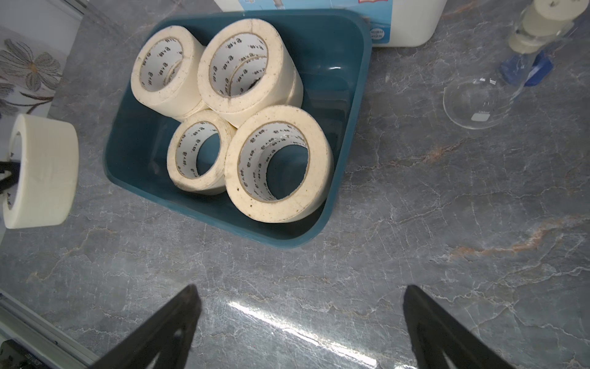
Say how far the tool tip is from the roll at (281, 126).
16.5 centimeters

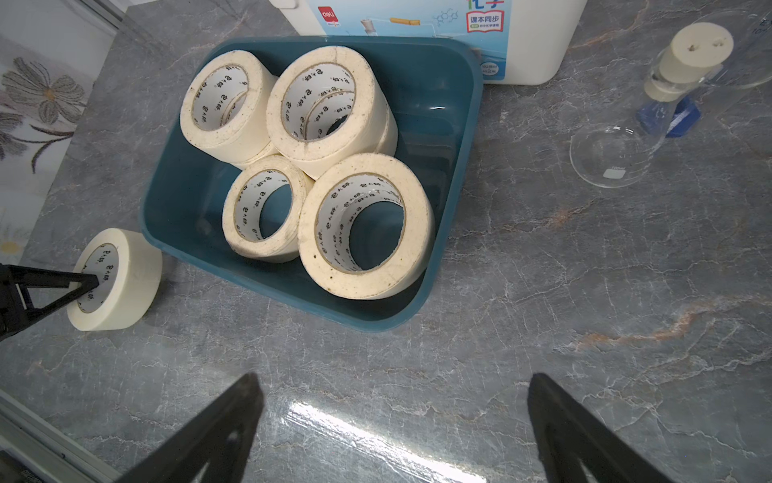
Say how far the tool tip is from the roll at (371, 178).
16.9 centimeters

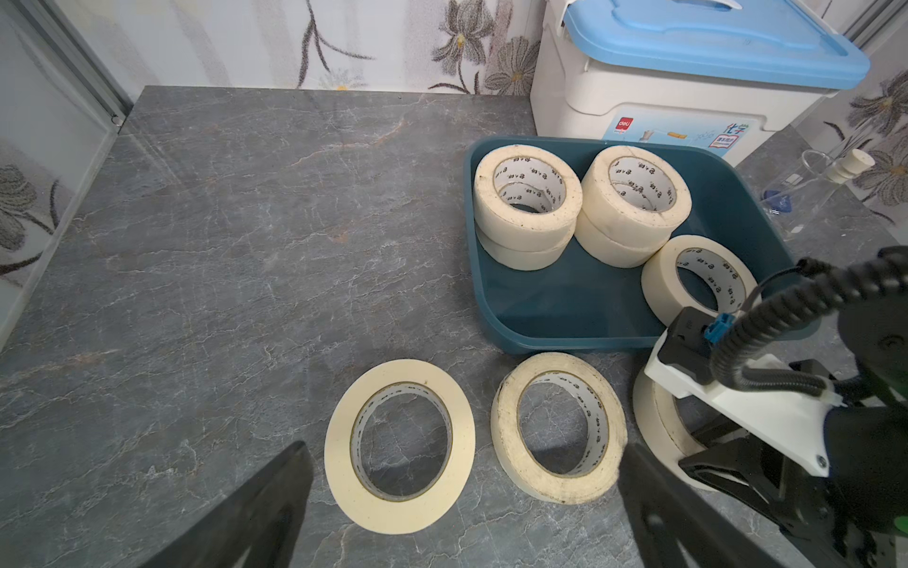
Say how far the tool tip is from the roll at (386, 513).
17.5 centimeters

